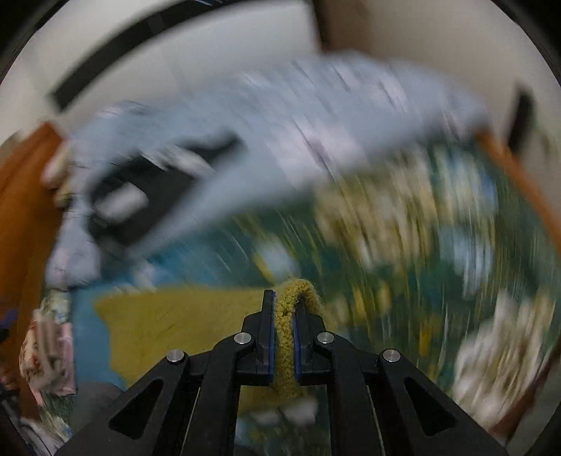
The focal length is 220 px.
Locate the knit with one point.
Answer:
(175, 323)

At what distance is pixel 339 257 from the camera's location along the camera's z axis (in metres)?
0.348

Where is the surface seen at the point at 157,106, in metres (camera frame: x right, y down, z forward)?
(-0.751, -0.818, 0.982)

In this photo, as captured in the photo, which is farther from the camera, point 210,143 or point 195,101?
point 195,101

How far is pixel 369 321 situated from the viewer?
0.921 ft

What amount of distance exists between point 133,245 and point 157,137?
653mm

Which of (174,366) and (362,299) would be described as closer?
(174,366)

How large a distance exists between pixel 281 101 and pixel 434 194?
60.6cm

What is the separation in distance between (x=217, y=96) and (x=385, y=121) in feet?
2.902

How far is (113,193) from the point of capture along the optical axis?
354 millimetres

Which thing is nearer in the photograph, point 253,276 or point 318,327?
point 318,327

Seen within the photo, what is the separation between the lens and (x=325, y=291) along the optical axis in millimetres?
322

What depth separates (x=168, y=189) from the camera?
1.387 ft

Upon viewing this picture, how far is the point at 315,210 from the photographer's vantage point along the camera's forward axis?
412 mm

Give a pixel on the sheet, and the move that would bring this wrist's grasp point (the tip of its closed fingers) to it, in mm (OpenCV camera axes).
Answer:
(421, 228), offset (263, -57, 209)

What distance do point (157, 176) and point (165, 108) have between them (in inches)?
40.30

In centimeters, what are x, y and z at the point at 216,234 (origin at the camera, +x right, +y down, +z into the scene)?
(-13.1, -0.9, 43.7)

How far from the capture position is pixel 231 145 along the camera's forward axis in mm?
517

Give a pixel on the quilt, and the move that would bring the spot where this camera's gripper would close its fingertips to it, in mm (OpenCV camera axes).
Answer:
(316, 123), offset (94, -339, 369)

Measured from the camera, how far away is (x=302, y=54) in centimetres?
121.4
